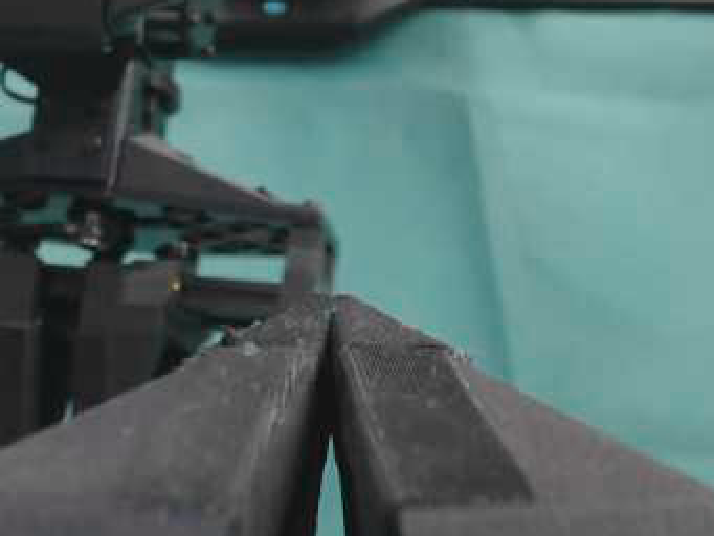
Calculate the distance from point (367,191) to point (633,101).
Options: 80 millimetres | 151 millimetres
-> 151 millimetres
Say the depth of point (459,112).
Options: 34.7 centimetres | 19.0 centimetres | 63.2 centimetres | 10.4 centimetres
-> 63.2 centimetres
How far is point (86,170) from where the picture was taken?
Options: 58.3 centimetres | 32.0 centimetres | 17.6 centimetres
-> 32.0 centimetres
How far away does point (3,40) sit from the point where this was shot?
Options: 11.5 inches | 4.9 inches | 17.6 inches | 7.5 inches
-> 11.5 inches
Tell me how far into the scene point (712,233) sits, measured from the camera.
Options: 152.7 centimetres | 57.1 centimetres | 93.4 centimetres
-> 57.1 centimetres
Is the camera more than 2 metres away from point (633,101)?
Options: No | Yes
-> No
